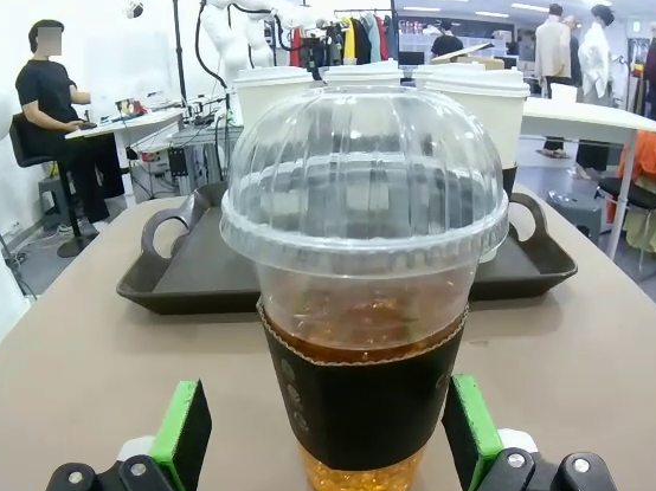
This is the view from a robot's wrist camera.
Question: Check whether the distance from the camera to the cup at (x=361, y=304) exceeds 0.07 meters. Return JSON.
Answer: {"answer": true}

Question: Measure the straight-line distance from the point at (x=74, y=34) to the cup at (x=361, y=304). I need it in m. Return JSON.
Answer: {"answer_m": 3.715}

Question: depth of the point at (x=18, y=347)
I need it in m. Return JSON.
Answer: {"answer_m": 0.300}

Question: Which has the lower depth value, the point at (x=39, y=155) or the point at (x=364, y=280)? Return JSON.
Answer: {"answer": "point at (x=364, y=280)"}

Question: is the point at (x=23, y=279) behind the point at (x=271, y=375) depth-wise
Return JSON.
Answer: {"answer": true}

